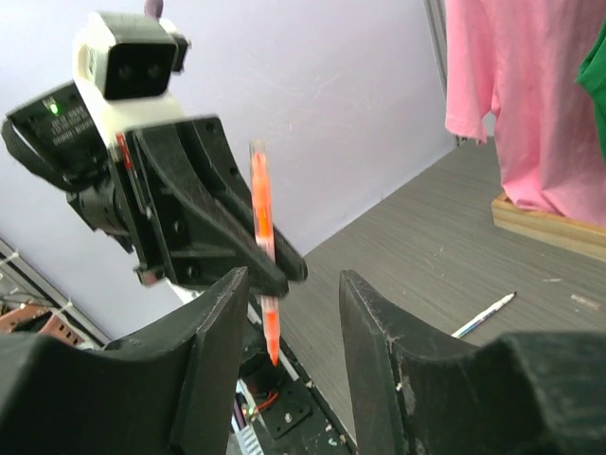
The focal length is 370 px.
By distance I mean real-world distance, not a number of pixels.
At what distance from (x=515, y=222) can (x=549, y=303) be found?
165mm

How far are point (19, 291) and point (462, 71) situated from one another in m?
0.79

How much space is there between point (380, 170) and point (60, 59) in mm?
703

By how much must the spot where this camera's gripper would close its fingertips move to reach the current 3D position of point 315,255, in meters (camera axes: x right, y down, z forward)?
(0.042, 0.035, 0.694)

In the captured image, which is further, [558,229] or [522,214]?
[522,214]

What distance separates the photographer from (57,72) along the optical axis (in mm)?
600

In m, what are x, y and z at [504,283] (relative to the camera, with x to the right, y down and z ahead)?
(0.323, 0.081, 0.577)

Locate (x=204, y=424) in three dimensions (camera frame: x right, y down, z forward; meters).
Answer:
(-0.020, 0.042, 0.080)

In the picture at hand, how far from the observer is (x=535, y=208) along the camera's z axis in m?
0.60

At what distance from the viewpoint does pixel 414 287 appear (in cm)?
64.9

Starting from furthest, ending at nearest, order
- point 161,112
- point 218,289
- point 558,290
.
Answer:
point 558,290 > point 161,112 > point 218,289

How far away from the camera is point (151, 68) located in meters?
0.21

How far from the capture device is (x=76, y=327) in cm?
71.7

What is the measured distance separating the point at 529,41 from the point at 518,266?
328 millimetres

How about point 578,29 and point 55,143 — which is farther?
point 578,29

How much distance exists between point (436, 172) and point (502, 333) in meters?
0.48

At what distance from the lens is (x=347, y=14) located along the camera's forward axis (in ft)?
2.55

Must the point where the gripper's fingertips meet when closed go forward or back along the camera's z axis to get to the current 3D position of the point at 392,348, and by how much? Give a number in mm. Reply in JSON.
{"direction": "back", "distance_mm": 79}

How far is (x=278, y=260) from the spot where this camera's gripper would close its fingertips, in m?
0.06

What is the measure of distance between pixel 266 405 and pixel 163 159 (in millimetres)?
484

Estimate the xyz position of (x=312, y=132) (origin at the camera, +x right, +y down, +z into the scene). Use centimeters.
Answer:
(3.4, -22.4, 83.6)

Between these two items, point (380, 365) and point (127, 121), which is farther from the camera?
point (127, 121)

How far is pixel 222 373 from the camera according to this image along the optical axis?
3.88 inches

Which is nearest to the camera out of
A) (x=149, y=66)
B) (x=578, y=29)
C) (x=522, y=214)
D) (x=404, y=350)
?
(x=404, y=350)

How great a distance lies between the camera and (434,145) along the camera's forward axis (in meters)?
1.00

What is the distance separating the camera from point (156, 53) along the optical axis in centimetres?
20.8

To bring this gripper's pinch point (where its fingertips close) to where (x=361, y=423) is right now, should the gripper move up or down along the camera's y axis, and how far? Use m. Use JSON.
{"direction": "down", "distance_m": 0.032}
